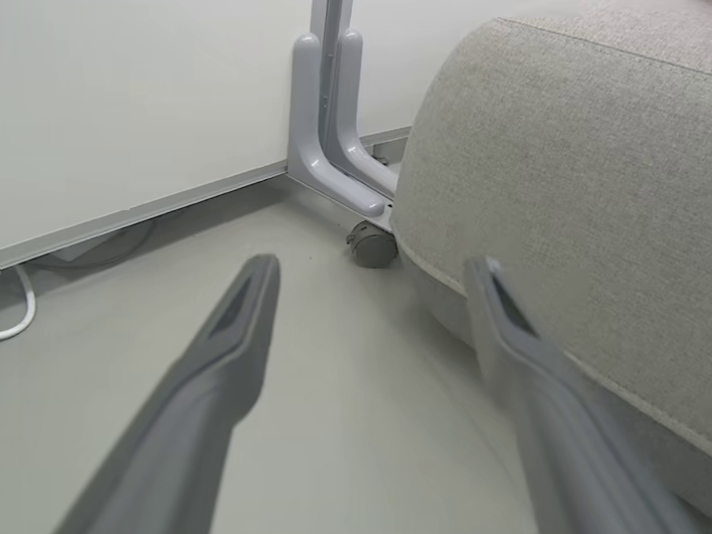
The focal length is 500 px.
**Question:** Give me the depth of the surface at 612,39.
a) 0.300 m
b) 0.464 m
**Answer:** a)

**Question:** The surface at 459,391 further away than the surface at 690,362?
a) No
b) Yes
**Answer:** b)

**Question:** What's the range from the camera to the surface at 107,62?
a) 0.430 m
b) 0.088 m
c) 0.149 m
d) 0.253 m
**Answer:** a)

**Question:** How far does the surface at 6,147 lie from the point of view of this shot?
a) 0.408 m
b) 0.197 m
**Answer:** a)

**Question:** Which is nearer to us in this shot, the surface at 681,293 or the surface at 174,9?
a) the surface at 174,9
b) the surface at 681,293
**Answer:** b)

